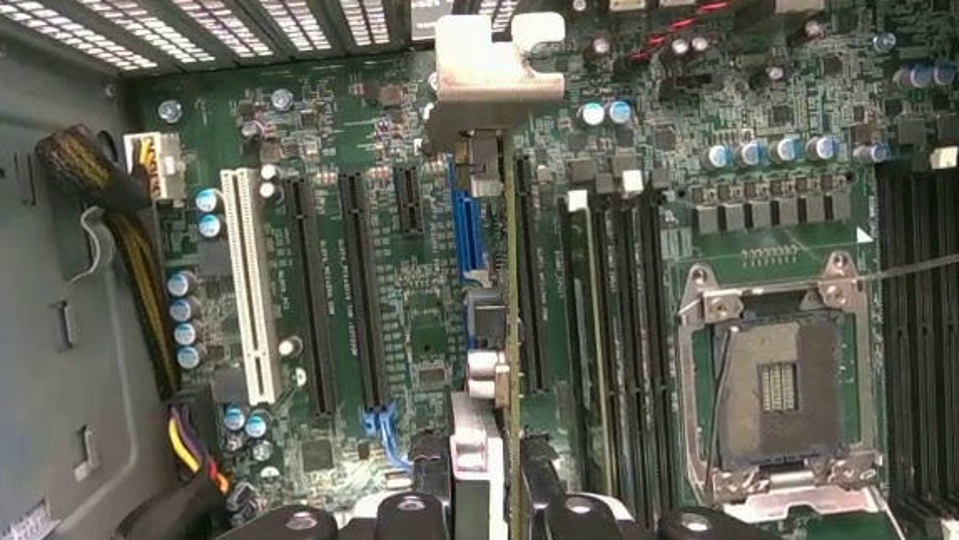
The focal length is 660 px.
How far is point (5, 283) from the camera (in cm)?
16.6
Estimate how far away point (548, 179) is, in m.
0.247
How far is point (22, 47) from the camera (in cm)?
18.2
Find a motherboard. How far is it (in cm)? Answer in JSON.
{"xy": [715, 203], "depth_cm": 25.1}
